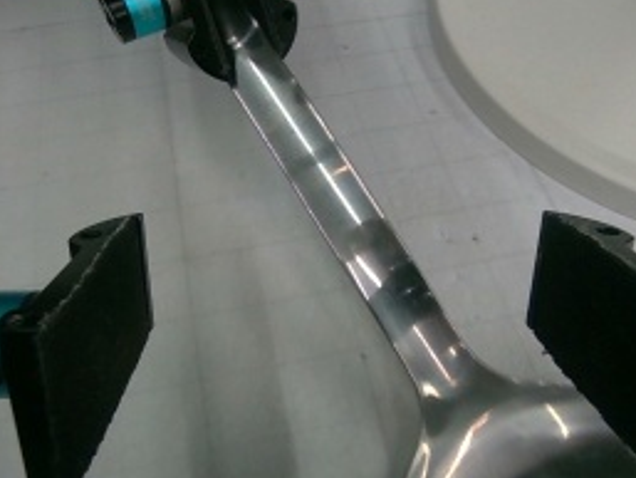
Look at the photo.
the point at (x=600, y=375) or the steel spoon handle @ (x=342, y=209) nearer to camera
[a] the point at (x=600, y=375) [b] the steel spoon handle @ (x=342, y=209)
a
What's the depth of the point at (x=45, y=201) in this frame?
[a] 326 mm [b] 99 mm [c] 180 mm
c
What's the as-the-crow-flies distance from the point at (x=21, y=407) to the point at (x=565, y=345)?
[a] 166 mm [b] 59 mm [c] 118 mm [d] 83 mm
d
The point at (x=553, y=60) is how far from the camera?
[a] 637 mm [b] 209 mm [c] 439 mm [d] 303 mm
b
Compute the depth of the point at (x=73, y=367) in camera coordinates.
[a] 38 mm [b] 66 mm [c] 22 mm
b
Is the distance from the camera to the point at (x=21, y=407) smaller than the distance from the camera to the point at (x=565, y=345)?
[a] No [b] Yes
b
How far does the point at (x=293, y=466) lie from the point of view of this shot?
[a] 266 mm [b] 145 mm
b
